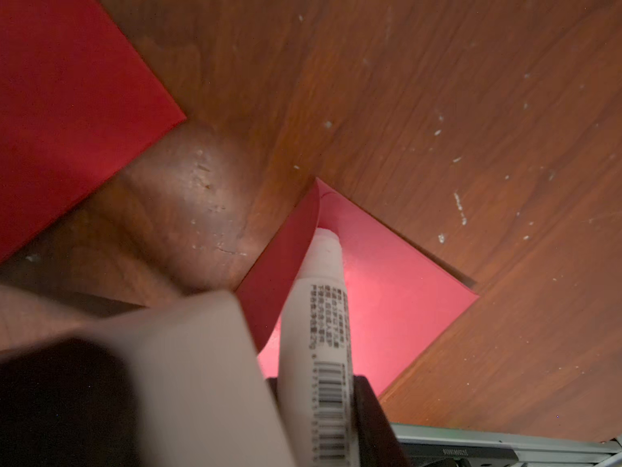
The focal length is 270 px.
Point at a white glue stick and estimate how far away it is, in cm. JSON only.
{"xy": [314, 387], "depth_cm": 7.6}
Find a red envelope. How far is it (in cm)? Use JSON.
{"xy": [406, 299], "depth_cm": 15.1}
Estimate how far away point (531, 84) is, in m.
0.10
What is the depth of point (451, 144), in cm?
10.6
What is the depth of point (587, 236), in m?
0.15
